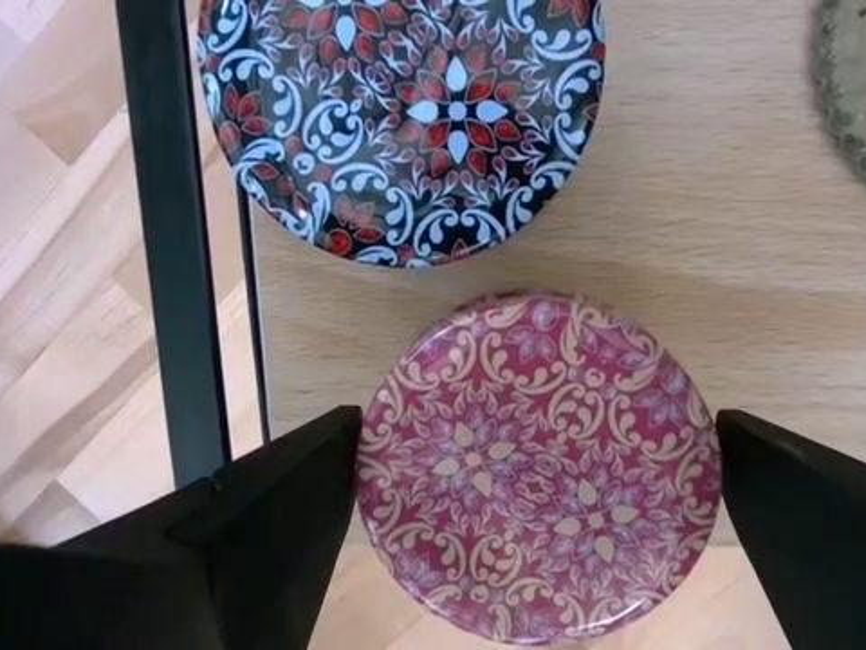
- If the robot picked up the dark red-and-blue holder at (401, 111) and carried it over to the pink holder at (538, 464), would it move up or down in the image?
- Down.
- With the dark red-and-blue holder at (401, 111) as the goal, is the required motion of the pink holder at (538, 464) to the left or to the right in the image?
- Left.
